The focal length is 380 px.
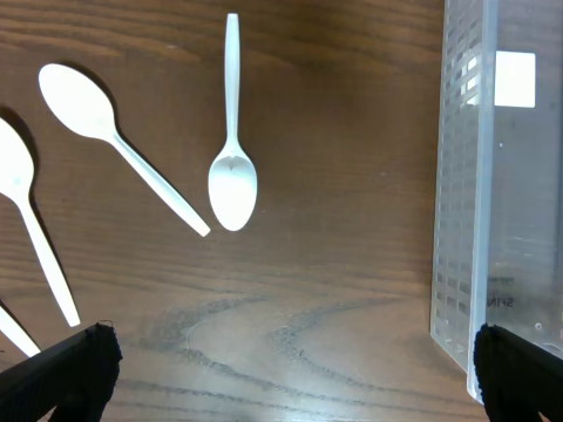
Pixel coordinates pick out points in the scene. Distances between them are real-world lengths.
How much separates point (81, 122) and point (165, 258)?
0.122 metres

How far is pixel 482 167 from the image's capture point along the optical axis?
21.3 centimetres

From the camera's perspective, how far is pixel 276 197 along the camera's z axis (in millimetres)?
299

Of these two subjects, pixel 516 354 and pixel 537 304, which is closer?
pixel 516 354

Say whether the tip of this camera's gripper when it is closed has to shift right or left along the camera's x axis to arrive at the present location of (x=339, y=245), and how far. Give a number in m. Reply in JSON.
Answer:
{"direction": "right", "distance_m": 0.044}

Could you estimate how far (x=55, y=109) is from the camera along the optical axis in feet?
0.955

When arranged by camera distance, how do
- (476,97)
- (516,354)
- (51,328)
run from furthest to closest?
(51,328), (476,97), (516,354)

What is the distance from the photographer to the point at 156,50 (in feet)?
0.981

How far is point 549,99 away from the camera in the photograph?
0.306m

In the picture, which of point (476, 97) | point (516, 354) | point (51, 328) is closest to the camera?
point (516, 354)

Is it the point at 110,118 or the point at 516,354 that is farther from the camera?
the point at 110,118

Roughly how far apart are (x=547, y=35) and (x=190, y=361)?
392 mm

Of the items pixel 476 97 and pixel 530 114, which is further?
pixel 530 114

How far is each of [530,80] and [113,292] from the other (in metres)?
0.375

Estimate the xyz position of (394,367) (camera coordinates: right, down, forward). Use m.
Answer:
(0.090, 0.125, 0.299)

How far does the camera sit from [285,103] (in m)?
0.301

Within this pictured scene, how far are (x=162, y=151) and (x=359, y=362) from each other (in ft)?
0.742

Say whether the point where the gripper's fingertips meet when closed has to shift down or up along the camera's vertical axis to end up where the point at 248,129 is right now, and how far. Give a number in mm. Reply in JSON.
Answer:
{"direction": "up", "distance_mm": 98}

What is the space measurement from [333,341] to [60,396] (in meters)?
0.247

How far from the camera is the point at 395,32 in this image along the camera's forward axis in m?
0.305

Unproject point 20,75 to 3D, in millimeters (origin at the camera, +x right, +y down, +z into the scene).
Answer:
(-200, -104, 295)

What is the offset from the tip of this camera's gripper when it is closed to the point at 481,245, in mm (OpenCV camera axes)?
(114, -14, 121)

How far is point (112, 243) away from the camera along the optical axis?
0.295 meters

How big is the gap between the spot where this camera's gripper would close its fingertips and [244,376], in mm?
224

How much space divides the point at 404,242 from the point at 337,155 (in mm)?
87

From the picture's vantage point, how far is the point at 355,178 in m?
0.302

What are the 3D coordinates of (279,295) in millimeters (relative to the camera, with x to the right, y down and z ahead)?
(-1, 66, 298)
